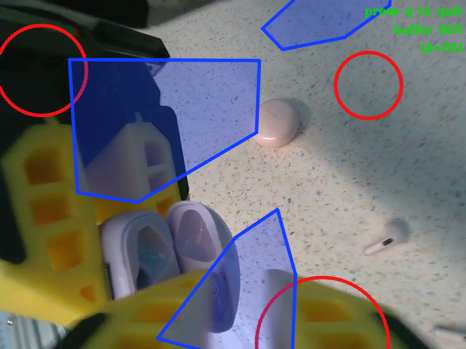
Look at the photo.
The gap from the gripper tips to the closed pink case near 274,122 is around 7.8 in.
